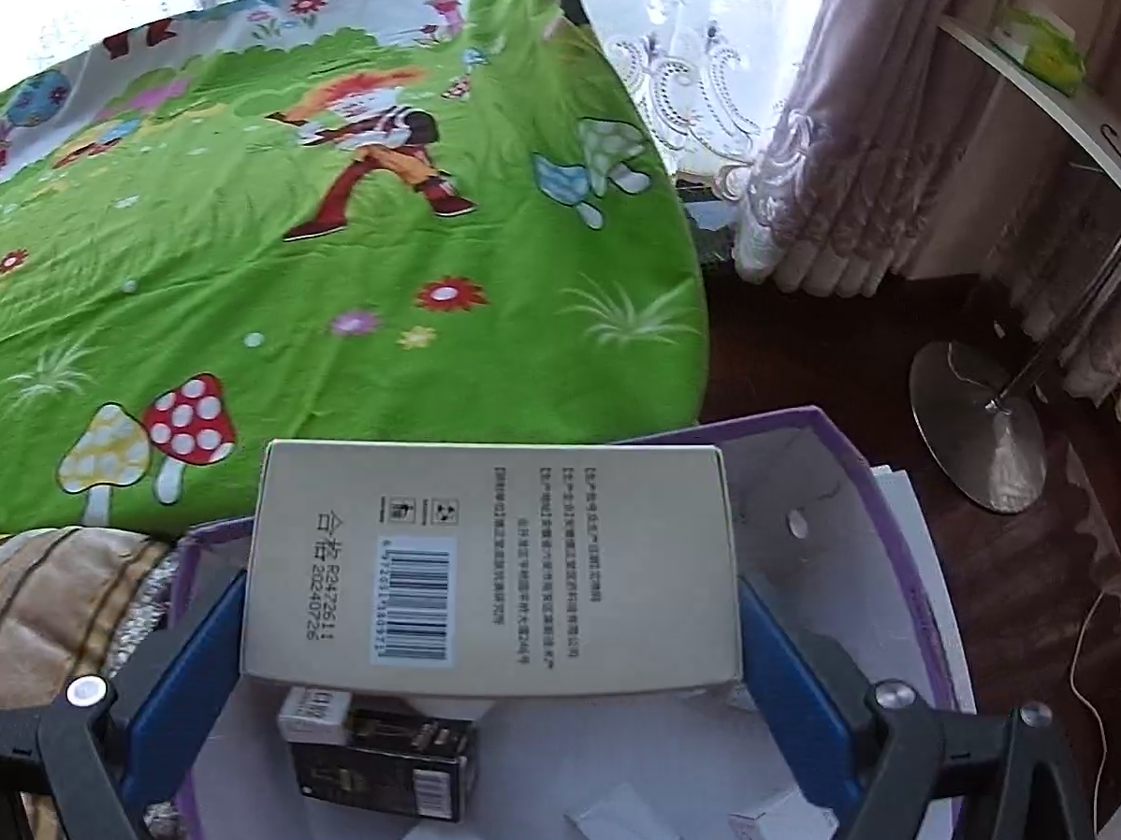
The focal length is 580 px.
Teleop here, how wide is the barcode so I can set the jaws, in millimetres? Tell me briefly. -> Looks like 14 mm.
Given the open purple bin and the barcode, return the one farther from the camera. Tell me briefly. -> I think the open purple bin.
